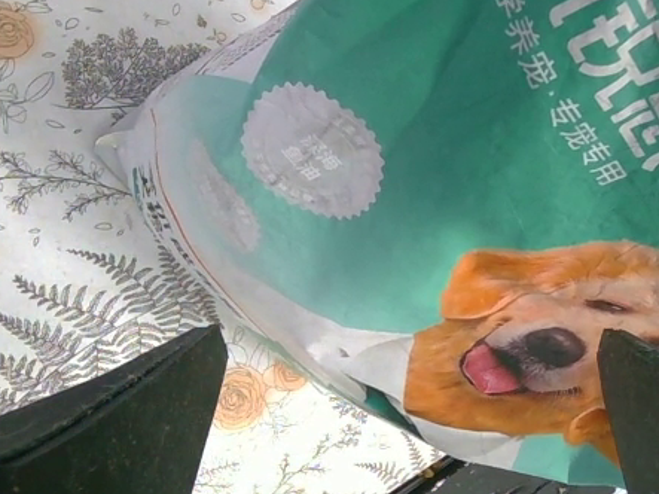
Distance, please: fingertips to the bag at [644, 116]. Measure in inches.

2.8 in.

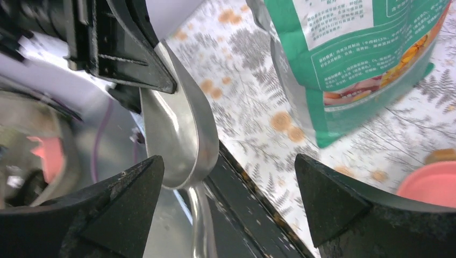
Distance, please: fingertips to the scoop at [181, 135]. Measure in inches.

4.1 in.

